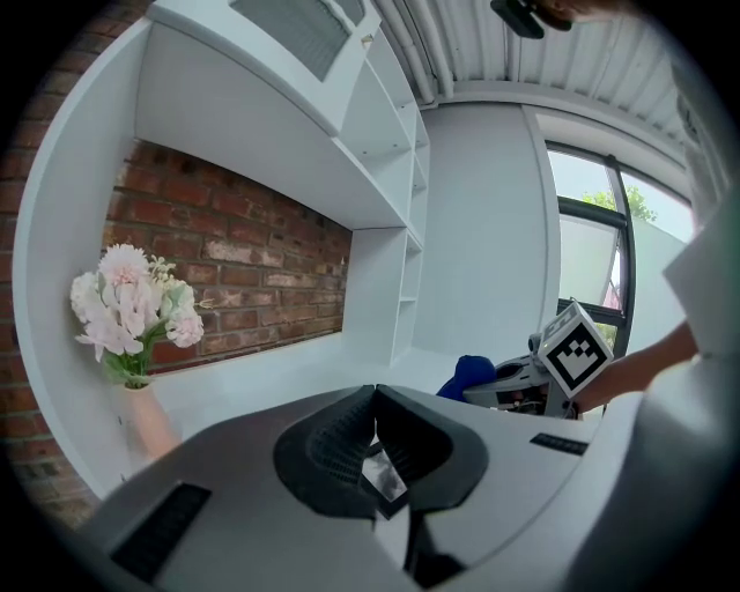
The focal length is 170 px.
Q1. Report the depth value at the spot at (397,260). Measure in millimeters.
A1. 600 millimeters

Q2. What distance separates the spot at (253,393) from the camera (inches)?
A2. 13.4 inches

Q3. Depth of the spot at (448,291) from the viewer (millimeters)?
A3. 837 millimeters

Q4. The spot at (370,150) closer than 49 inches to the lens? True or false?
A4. true

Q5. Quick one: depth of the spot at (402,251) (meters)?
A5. 0.591 meters

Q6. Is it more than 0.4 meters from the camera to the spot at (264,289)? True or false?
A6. true

